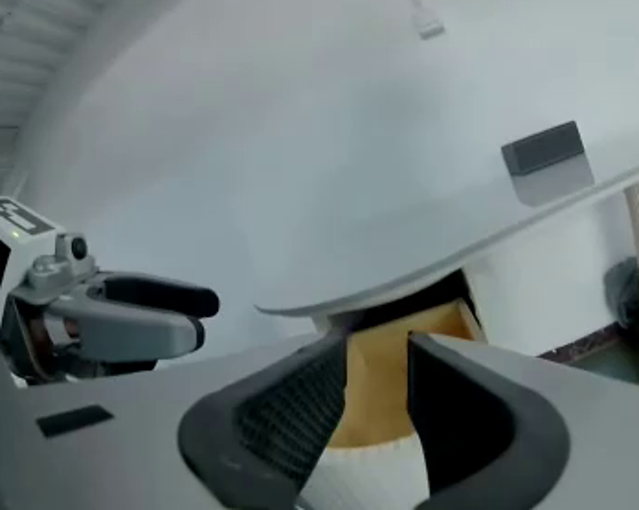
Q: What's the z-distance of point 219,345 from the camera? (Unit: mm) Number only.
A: 1335
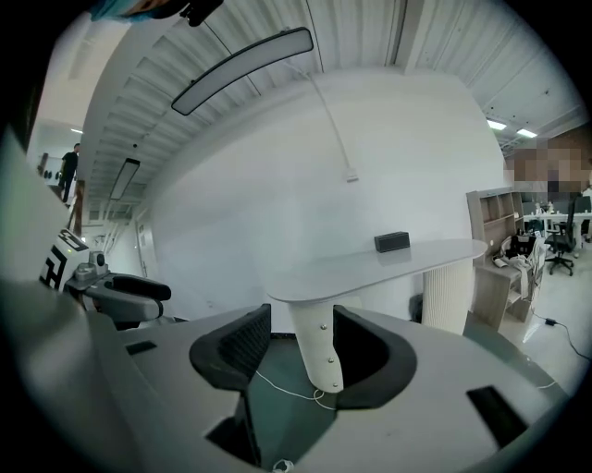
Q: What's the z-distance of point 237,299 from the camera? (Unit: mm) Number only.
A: 1307
